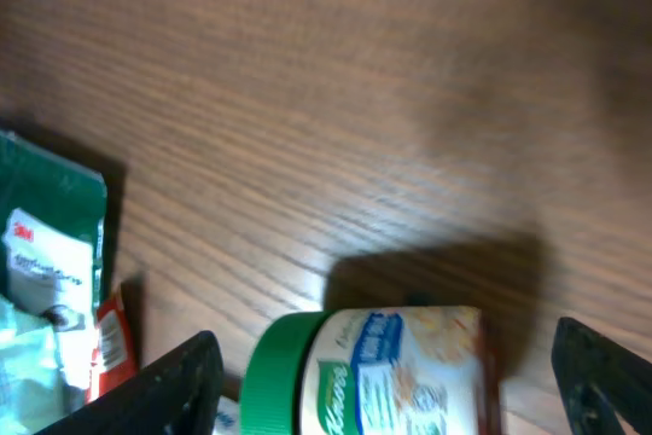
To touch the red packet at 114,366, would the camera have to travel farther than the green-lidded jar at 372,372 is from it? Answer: Yes.
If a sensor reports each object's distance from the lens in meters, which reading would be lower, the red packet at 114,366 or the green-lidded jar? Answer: The green-lidded jar.
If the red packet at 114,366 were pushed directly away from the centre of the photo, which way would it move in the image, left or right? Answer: Left.
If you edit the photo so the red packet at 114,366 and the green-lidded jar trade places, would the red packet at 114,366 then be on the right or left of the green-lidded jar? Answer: Right.
